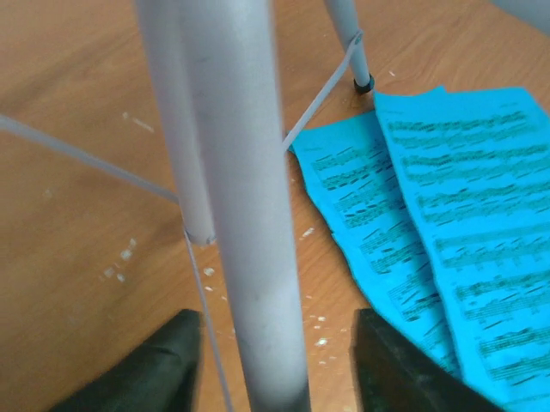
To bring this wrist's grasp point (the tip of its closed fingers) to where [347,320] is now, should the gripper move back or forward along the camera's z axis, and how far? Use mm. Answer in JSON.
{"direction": "forward", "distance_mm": 140}

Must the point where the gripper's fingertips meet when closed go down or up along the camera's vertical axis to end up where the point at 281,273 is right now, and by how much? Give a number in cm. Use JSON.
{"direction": "up", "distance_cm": 2.3}

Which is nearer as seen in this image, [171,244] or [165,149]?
[171,244]

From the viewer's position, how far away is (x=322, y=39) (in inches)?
14.90

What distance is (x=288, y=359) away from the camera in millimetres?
68

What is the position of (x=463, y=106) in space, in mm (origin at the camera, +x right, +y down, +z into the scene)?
(202, -107, 352)

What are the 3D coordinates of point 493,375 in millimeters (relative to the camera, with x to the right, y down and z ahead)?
(152, 116, 228)

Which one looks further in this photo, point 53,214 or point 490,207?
point 490,207

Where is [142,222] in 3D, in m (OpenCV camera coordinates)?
(-0.097, 0.012, 0.249)

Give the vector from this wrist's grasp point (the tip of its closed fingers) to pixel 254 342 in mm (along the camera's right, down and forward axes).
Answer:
(-5, -8, -29)

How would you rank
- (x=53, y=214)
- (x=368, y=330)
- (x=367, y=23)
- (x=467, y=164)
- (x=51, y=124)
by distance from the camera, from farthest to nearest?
(x=367, y=23)
(x=467, y=164)
(x=51, y=124)
(x=53, y=214)
(x=368, y=330)

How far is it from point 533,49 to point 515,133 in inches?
6.71

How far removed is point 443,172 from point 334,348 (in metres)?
0.189

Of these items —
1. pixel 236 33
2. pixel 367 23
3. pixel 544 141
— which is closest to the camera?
pixel 236 33

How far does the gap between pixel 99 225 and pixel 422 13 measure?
45.5 cm

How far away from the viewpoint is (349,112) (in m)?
0.330

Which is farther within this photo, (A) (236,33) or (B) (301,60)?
(B) (301,60)

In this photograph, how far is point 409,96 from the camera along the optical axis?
351mm

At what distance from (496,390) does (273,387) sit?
0.764ft

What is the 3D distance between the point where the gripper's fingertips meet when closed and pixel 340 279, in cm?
16.3

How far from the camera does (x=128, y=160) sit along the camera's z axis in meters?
0.272

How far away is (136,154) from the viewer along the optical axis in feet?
0.906

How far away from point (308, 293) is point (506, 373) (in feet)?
0.480

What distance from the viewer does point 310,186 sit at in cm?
27.9

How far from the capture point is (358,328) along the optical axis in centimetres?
8.8

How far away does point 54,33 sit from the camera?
32.8 centimetres

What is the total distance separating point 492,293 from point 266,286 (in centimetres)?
26.7
